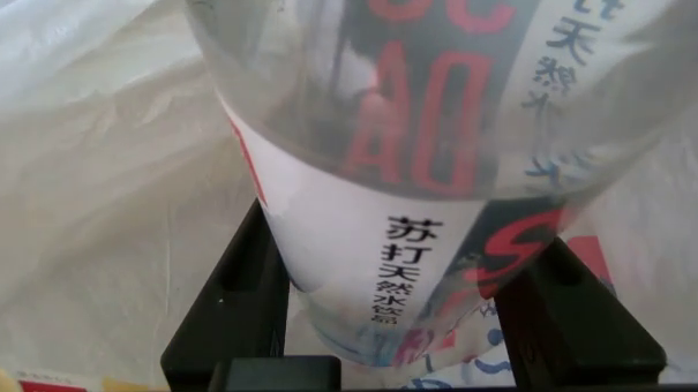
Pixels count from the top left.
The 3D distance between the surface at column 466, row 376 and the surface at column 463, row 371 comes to 2 mm.
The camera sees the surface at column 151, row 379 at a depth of 171 mm.
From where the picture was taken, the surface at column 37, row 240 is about 174 mm away.
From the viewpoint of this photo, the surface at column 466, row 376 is 170 mm away.
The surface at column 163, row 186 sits 188 mm from the camera.
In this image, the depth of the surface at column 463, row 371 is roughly 171 mm.
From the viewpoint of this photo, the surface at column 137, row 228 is 187 mm away.
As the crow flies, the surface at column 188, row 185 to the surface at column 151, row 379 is 93 mm.
